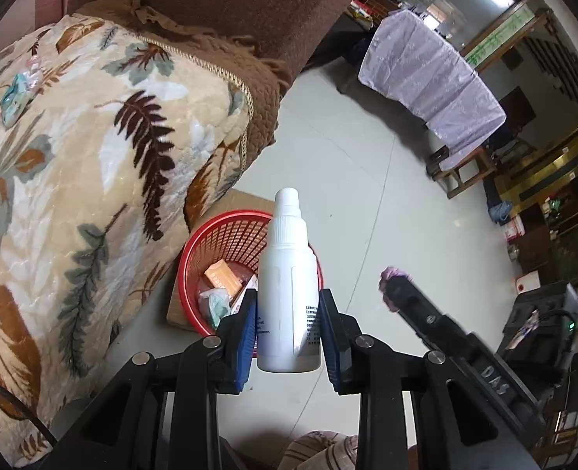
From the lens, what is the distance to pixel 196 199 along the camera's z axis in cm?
33.2

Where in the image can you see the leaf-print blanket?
(76, 169)

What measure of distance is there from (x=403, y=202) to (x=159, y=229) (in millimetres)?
1168

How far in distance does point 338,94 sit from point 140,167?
58.55 inches

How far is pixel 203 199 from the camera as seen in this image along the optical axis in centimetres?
34.1

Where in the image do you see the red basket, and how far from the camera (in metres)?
(228, 243), 0.410 metres

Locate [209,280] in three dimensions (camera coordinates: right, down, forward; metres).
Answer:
(-0.153, 0.087, 0.437)

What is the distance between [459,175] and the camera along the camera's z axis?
4.865ft

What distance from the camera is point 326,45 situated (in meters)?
0.935

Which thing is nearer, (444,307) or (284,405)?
(284,405)

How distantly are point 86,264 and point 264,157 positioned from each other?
744 millimetres

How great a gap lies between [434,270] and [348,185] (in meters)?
0.636

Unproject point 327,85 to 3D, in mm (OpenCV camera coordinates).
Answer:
(252, -975, 1332)

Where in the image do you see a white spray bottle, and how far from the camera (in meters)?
(289,286), 0.109 meters

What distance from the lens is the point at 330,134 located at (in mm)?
1086

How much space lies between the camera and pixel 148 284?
0.319 m

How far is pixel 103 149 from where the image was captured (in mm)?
175

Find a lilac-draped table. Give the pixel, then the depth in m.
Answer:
(430, 80), 1.010 m

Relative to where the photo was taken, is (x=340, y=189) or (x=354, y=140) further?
(x=354, y=140)

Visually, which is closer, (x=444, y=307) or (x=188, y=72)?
(x=188, y=72)

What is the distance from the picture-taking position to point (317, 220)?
827 mm
